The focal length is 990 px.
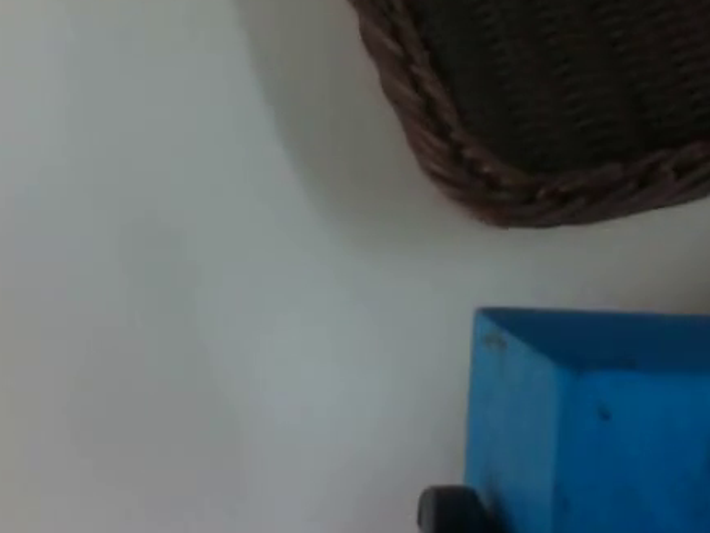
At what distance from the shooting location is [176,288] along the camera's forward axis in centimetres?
33.0

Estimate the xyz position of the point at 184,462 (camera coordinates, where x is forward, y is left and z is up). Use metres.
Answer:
(0.309, 0.053, -0.061)

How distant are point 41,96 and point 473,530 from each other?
29.2cm

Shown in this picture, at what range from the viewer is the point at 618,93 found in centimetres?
36.5

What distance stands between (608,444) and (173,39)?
1.017 feet

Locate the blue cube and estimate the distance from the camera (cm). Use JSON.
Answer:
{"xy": [650, 481], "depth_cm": 8.8}

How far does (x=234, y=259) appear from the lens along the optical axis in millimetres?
337

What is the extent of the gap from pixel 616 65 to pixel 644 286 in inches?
3.22

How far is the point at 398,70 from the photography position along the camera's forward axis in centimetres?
29.5

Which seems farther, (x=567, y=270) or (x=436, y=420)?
(x=567, y=270)

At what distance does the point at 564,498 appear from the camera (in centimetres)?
8.9

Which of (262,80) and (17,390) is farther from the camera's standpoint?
(262,80)

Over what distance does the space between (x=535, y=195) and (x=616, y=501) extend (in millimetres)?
198

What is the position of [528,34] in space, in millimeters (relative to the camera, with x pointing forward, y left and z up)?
(371, -63, 85)

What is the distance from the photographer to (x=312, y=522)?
0.31 m

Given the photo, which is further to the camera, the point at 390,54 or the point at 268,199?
the point at 268,199

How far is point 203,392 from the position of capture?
1.044 feet

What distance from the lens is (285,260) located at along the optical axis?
1.112 ft
